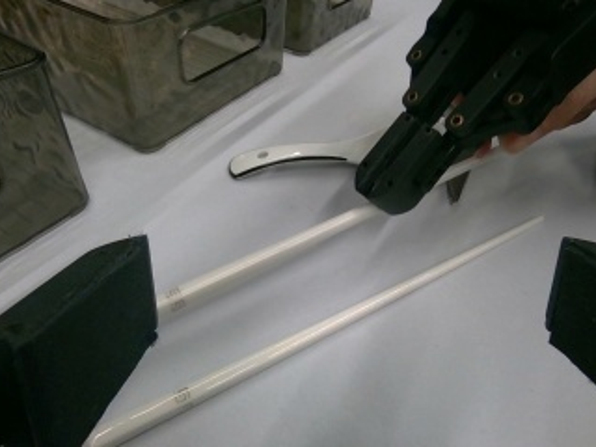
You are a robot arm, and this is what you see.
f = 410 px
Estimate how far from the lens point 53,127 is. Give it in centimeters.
17.8 cm

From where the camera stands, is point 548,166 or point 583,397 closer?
point 583,397

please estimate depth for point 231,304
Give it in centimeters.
18.0 cm

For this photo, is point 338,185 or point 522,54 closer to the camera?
point 522,54

